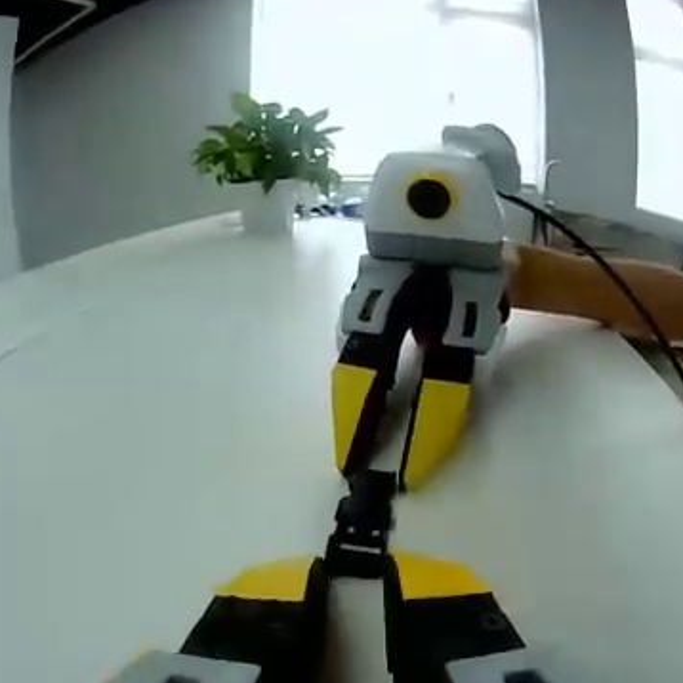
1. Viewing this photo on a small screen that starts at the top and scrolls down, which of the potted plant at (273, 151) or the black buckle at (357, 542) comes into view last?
the black buckle
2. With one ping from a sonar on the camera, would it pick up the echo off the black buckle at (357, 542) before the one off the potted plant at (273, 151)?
yes
